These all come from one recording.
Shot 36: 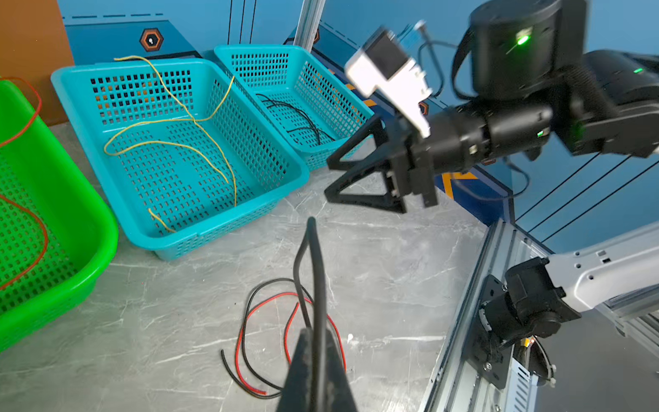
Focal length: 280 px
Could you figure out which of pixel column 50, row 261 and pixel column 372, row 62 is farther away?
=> pixel column 50, row 261
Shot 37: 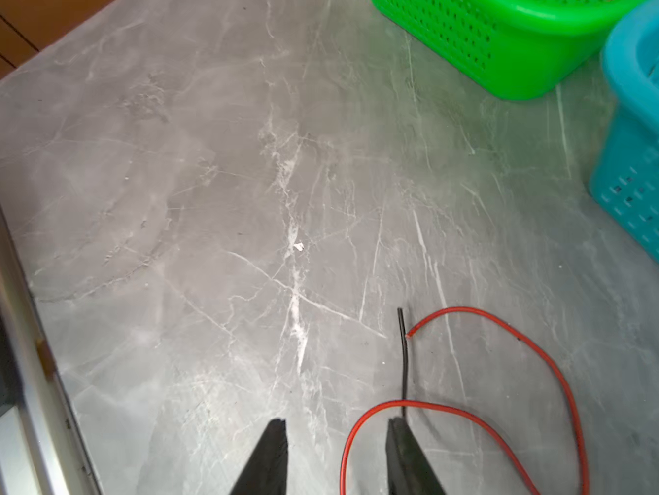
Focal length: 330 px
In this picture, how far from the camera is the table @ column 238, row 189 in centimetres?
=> approx. 29.1 centimeters
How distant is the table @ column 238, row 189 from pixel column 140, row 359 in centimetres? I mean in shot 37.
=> approx. 14.4 centimeters
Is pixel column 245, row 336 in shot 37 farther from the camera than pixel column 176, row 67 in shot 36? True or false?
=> false
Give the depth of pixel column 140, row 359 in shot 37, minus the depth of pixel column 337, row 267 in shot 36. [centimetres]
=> -23.5 centimeters
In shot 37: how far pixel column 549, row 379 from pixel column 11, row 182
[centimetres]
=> approx. 49.6 centimeters
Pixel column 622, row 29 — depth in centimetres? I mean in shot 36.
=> approx. 48.4 centimeters
